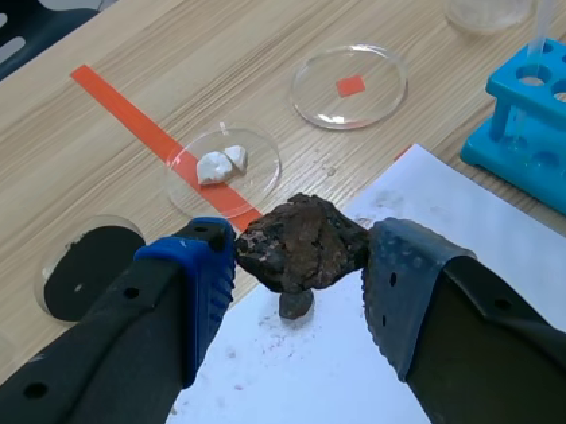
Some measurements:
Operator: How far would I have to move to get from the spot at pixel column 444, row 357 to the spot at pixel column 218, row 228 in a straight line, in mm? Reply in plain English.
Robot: distance from the spot at pixel column 444, row 357 to the spot at pixel column 218, row 228 is roughly 62 mm
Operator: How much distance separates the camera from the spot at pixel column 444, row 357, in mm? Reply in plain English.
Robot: Measured from the camera, the spot at pixel column 444, row 357 is 112 mm away.
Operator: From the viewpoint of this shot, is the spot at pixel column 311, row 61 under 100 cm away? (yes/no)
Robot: yes
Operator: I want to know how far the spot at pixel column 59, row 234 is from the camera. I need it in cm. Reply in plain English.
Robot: The camera is separated from the spot at pixel column 59, row 234 by 41.3 cm.
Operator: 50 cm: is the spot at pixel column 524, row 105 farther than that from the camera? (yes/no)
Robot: no
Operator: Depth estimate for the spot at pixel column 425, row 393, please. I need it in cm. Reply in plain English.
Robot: The camera sees the spot at pixel column 425, row 393 at a depth of 12.1 cm.
